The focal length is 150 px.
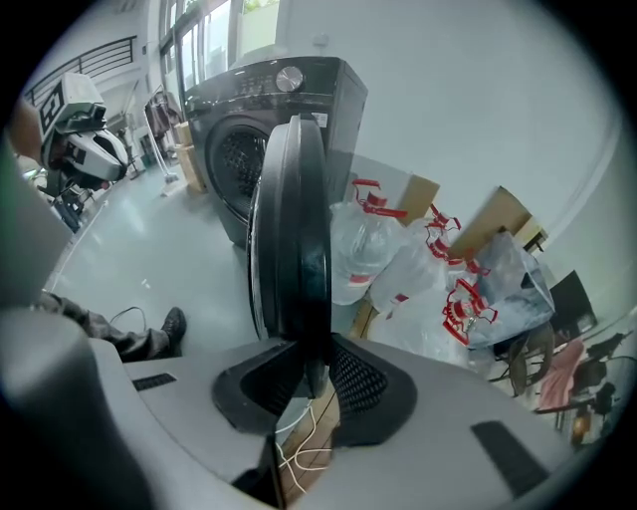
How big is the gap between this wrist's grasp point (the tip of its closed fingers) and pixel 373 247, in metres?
0.42

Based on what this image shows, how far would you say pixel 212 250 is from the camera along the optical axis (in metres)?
0.89

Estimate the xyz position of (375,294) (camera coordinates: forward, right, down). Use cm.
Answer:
(78.3, 32.3, 20.7)

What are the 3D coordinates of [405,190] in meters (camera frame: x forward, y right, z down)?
(0.880, 0.596, -0.444)

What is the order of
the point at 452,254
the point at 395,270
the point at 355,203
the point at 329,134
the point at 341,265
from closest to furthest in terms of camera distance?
1. the point at 329,134
2. the point at 355,203
3. the point at 341,265
4. the point at 395,270
5. the point at 452,254

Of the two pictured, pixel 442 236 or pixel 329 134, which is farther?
pixel 442 236

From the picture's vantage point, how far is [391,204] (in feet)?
2.87

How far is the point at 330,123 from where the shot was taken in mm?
284

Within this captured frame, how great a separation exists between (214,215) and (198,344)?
950 mm

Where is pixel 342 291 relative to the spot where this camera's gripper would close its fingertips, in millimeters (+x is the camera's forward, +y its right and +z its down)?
(542, 121, 100)

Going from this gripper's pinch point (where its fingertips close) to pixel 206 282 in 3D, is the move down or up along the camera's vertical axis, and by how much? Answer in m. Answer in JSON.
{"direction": "down", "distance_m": 0.099}

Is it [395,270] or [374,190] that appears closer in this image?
[374,190]

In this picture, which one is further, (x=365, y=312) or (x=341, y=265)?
(x=365, y=312)

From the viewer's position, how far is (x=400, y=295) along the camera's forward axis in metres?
0.63

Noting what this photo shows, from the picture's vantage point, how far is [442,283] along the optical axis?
19.01 inches

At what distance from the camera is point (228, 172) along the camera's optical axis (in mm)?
560

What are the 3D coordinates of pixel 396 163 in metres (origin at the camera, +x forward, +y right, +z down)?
(0.844, 0.533, -0.621)

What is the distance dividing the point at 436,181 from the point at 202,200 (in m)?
1.91

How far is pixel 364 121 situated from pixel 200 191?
1.60 m

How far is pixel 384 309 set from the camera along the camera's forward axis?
754 millimetres

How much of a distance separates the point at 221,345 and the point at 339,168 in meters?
0.97

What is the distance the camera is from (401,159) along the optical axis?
80.9 cm

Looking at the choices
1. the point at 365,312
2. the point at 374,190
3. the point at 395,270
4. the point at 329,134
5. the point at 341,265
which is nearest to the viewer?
the point at 329,134

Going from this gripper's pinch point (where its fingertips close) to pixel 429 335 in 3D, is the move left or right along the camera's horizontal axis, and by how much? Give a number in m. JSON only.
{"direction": "right", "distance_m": 0.351}

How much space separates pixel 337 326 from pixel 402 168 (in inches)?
41.62

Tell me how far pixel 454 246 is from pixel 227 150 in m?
1.57

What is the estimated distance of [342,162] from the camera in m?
0.55
